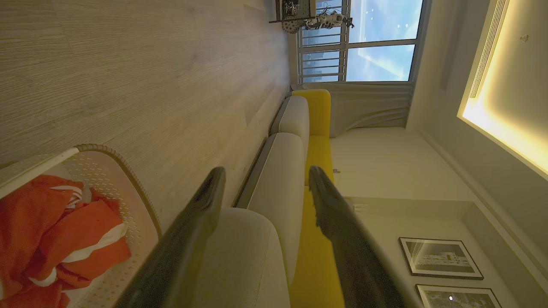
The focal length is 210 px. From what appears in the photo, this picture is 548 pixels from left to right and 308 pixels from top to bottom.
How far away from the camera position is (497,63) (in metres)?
2.44

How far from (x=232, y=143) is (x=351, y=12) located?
11.369 feet

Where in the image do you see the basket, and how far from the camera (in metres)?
[128, 184], 0.388 metres

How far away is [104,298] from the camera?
36.8 cm

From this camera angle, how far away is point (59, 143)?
384 millimetres

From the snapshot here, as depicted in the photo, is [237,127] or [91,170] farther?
[237,127]

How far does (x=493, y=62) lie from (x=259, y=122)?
10.299ft

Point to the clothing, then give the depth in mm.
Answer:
(51, 226), 275 mm

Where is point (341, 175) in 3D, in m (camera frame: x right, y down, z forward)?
(0.942, 0.386, 2.837)

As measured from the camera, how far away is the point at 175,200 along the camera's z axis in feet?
2.38

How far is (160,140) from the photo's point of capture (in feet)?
2.16

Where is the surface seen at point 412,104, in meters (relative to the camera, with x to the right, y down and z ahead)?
(2.537, -0.762, 3.703)

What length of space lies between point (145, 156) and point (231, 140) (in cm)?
63.4

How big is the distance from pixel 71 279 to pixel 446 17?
181.41 inches

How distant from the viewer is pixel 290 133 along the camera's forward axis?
6.676ft

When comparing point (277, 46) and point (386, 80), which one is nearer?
point (277, 46)

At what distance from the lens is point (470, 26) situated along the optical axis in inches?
110.51

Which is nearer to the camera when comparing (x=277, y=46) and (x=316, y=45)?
(x=277, y=46)

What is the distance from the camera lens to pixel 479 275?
5.908 ft
